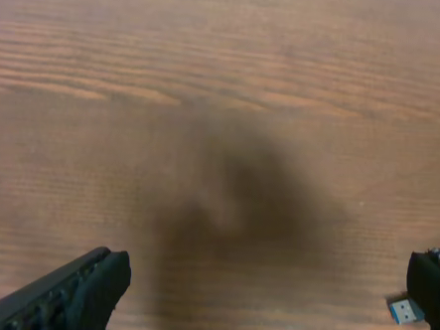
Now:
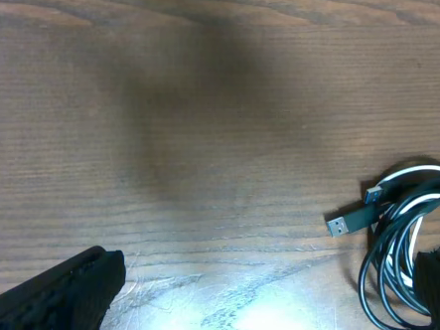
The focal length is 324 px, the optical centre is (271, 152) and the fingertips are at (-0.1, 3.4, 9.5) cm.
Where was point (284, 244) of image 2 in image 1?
[342, 327]
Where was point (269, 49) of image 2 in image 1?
[328, 134]
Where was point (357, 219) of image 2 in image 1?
[419, 310]
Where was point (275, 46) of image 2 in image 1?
[333, 132]
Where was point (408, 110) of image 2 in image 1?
out of view
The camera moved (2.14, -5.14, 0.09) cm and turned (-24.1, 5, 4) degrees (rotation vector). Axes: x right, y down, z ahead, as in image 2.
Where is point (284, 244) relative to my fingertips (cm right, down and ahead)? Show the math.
In image 1: (342, 327)
Lens distortion: small
Without the rotation = (342, 327) rotated by (24.1, -5, -4) degrees = (312, 171)
Shift in y = 171 - 244 = -73 px
Pixels from centre = 171 - 152 = 19 px
Depth = (focal length * move down - pixels from centre * move ahead) / shift = (324 * (-5.14) - 19 * 0.09) / (-73) = (-1665.36 - 1.71) / (-73) = -1667.07 / (-73) = 22.8 cm
Right of the camera = (x - centre x) * depth / focal length = (284 - 271) * 22.8 / 324 = 0.9 cm
Down from the camera = (y - centre y) * depth / focal length = (244 - 152) * 22.8 / 324 = 6.5 cm
Offset = (right, down, depth) - fingertips = (0.9, 6.5, 22.8) - (-0.1, 3.4, 9.5) = (1.0, 3.1, 13.3) cm
Between the fingers? no
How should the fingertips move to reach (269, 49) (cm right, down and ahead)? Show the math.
In image 1: (328, 134)
Lens distortion: small
Without the rotation = (328, 134) rotated by (24.1, -5, -4) degrees = (297, -17)
Shift in y = -17 - 49 = -66 px
Pixels from centre = -17 - 152 = -169 px
Depth = (focal length * move down - pixels from centre * move ahead) / shift = (324 * (-5.14) - (-169) * 0.09) / (-66) = (-1665.36 - (-15.21)) / (-66) = -1650.15 / (-66) = 25.0 cm
Right of the camera = (x - centre x) * depth / focal length = (269 - 271) * 25.0 / 324 = -0.2 cm
Down from the camera = (y - centre y) * depth / focal length = (49 - 152) * 25.0 / 324 = -7.9 cm
Offset = (right, down, depth) - fingertips = (-0.2, -7.9, 25.0) - (-0.1, 3.4, 9.5) = (-0.1, -11.3, 15.5) cm
Between the fingers? no
